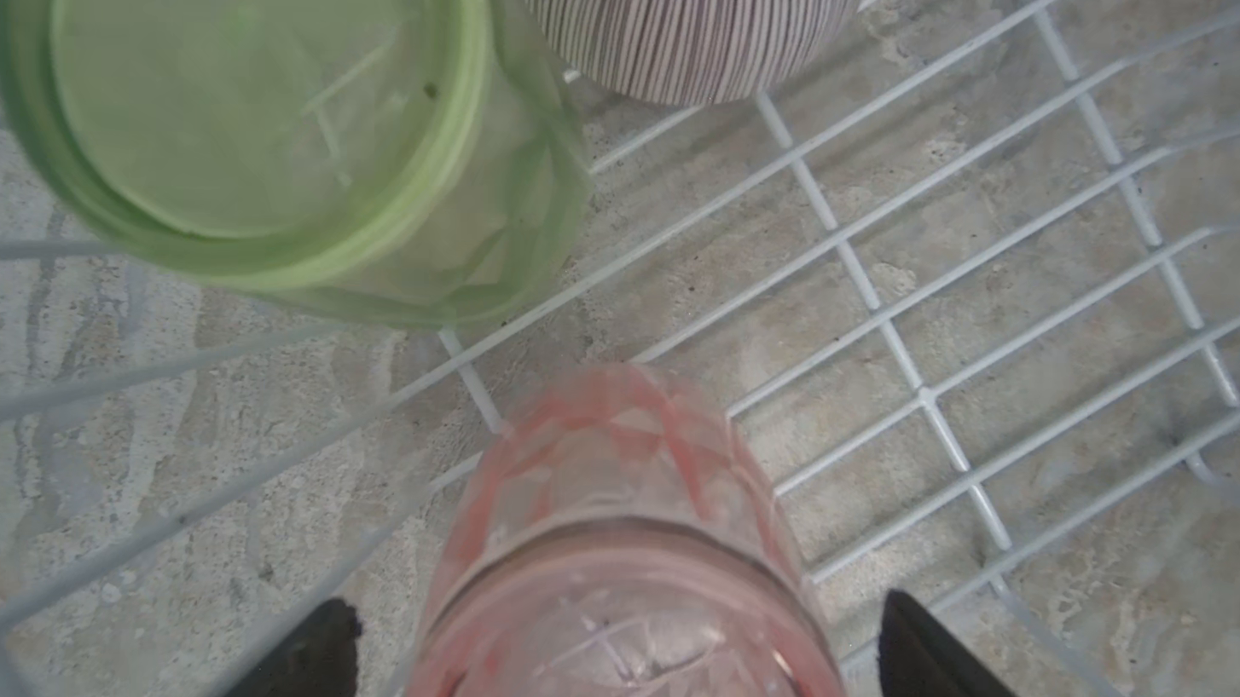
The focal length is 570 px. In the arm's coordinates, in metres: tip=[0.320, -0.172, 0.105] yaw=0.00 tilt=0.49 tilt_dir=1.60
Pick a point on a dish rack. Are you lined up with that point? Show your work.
Dish rack: pixel (953, 325)
Where the gripper would land: (602, 633)
Error right in the picture ≈ 0.115 m
Error up in the picture ≈ 0.045 m
Picture right, in the arm's axes = (cos(yaw), sin(yaw)) = (cos(0.00), sin(0.00)) = (1.000, 0.000)
Picture up, in the arm's axes = (-sin(yaw), cos(yaw)) = (0.000, 1.000)
Move = error right · picture right + error up · picture up = 0.115 · (1.000, 0.000) + 0.045 · (0.000, 1.000) = (0.115, 0.045) m
Goal = tip + move = (0.320, -0.172) + (0.115, 0.045) = (0.435, -0.127) m
Distance to move = √(0.115² + 0.045²) = 0.123 m
Lined up (within 0.02 m)? 0.123 ≥ 0.02, so no
